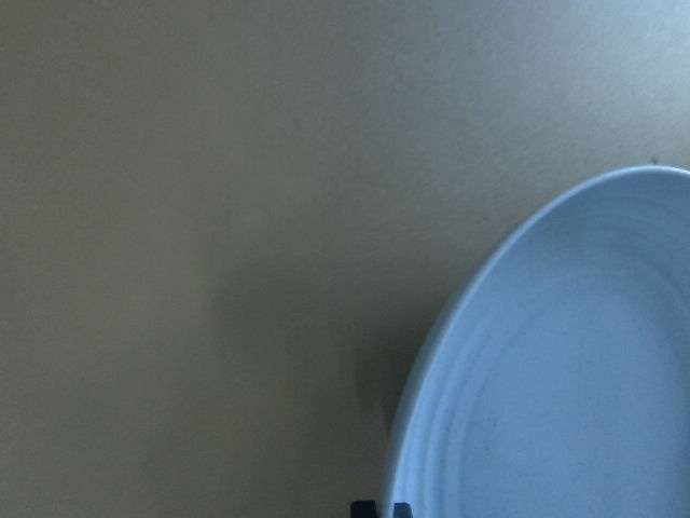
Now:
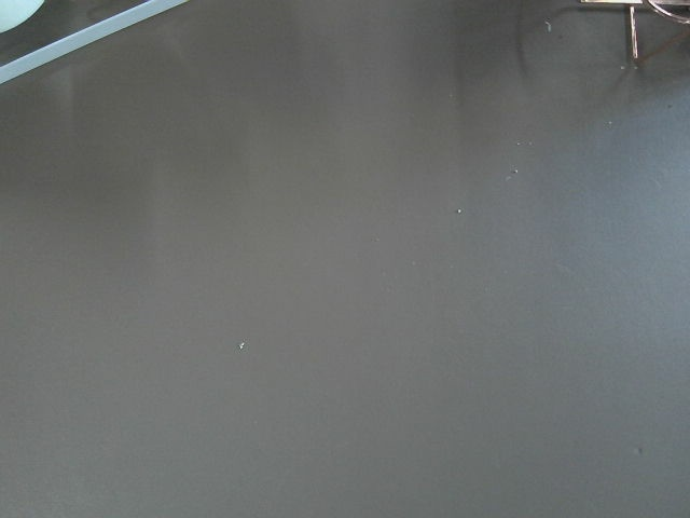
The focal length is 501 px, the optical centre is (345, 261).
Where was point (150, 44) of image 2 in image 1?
out of view
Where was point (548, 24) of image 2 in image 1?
out of view
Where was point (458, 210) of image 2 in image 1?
out of view
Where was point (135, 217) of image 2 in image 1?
out of view
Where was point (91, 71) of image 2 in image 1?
out of view
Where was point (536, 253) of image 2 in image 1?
out of view
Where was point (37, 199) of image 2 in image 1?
out of view
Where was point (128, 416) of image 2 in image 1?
out of view
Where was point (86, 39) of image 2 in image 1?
out of view
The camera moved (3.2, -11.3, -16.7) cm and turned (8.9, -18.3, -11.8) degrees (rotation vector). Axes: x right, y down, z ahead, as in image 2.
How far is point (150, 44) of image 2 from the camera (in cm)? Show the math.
Same point in image 1: out of view, so can't triangulate
Depth ≈ 33.5 cm
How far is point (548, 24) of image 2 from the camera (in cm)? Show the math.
Same point in image 1: out of view, so can't triangulate
Depth ≈ 35.4 cm
